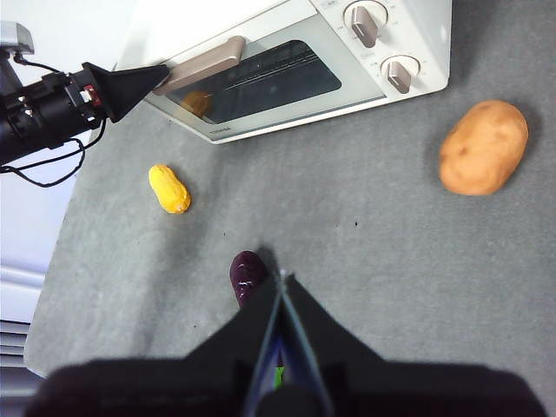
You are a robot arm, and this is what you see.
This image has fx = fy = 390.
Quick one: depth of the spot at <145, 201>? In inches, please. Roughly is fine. 29 in
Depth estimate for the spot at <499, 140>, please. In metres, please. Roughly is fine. 0.33 m
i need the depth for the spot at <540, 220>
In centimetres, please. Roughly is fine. 34 cm
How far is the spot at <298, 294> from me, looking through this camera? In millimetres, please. 113 mm
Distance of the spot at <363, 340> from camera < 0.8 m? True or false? true
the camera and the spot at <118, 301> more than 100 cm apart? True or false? false
